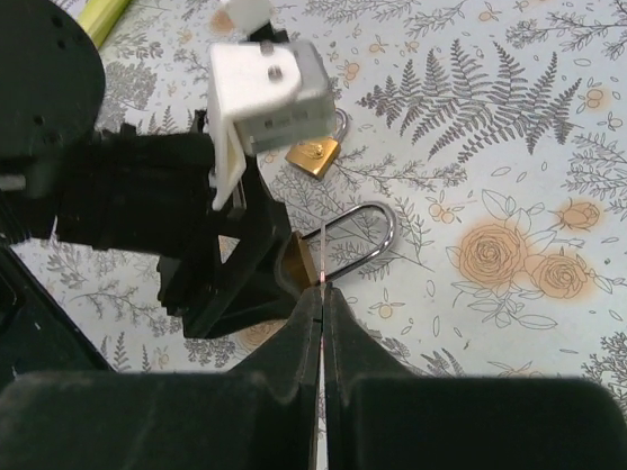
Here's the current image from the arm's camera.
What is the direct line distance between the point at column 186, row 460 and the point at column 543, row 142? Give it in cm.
roughly 31 centimetres
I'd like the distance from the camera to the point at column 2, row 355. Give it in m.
roughly 0.45 metres
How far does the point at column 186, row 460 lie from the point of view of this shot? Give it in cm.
roughly 3 centimetres
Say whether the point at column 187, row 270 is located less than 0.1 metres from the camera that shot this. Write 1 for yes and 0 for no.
0
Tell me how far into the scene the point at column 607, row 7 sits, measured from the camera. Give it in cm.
roughly 29 centimetres
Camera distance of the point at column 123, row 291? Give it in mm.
roughly 403 millimetres
